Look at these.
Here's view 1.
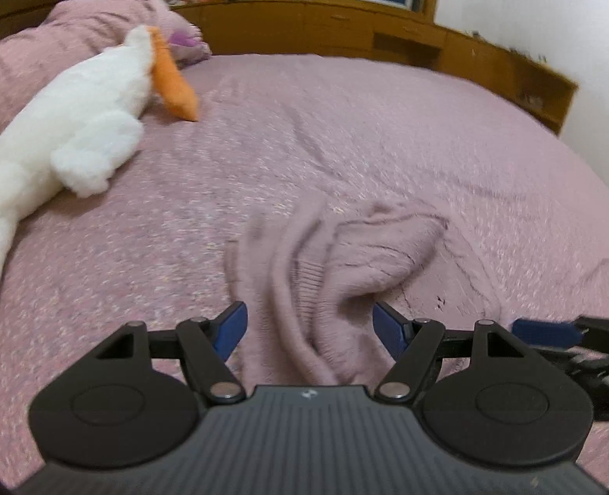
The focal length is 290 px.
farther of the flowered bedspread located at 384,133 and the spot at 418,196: The flowered bedspread located at 384,133
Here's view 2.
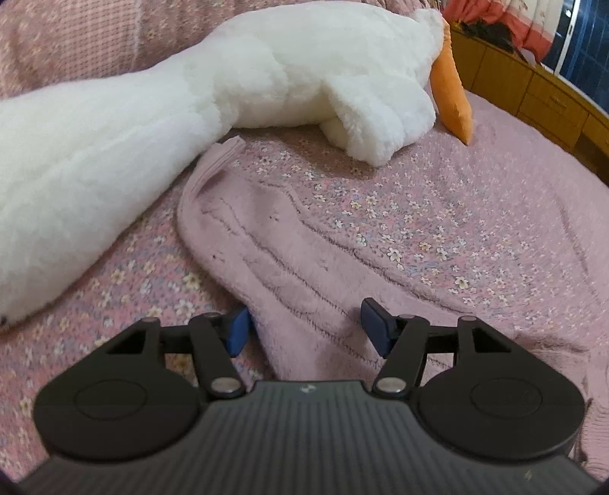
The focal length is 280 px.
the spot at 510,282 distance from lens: 21.1 cm
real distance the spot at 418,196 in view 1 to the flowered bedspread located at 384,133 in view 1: 20.8 cm
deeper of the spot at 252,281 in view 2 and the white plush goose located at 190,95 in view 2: The white plush goose located at 190,95 in view 2
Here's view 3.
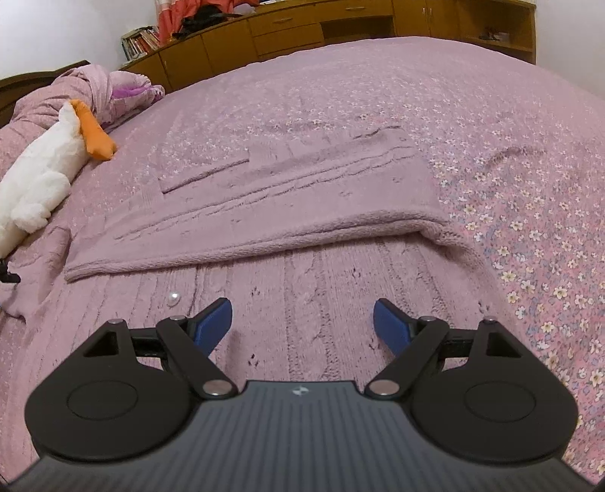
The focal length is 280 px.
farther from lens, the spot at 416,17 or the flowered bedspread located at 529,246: The spot at 416,17
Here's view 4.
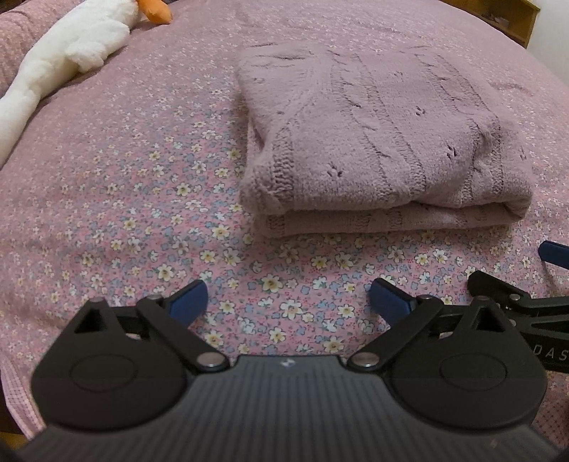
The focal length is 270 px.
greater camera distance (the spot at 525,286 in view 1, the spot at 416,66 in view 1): The spot at 416,66 in view 1
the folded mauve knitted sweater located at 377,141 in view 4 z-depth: 13.2 cm
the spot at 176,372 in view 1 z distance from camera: 19.1 cm
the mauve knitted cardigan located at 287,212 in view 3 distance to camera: 23.5 cm
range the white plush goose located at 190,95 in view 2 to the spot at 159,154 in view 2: 6.3 cm
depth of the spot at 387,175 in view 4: 12.3 cm
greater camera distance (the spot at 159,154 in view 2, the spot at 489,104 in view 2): The spot at 489,104 in view 2
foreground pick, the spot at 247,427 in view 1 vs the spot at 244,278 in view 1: The spot at 247,427 in view 1
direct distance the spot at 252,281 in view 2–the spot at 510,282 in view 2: 22.6 cm
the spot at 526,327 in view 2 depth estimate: 17.6 cm
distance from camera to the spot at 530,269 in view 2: 22.9 cm
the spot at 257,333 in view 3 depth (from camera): 16.5 cm
